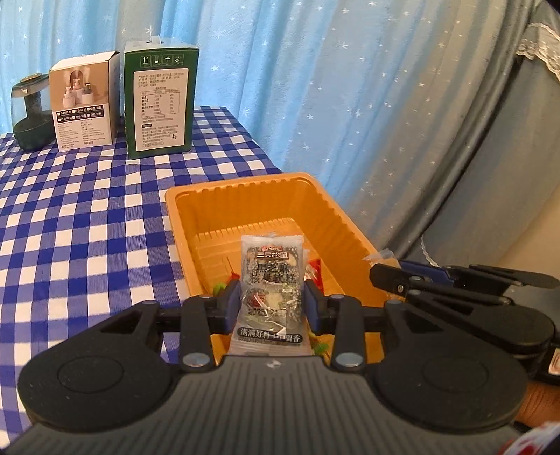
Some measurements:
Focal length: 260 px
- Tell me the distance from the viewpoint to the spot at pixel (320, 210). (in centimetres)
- The depth is 36 centimetres.
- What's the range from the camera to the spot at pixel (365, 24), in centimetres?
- Close to 57 centimetres.
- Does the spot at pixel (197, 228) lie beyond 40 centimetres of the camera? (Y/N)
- N.
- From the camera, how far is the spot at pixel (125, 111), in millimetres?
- Roughly 359 millimetres.
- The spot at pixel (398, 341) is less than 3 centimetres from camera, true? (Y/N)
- N.
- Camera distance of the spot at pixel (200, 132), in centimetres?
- 55 centimetres from the camera.
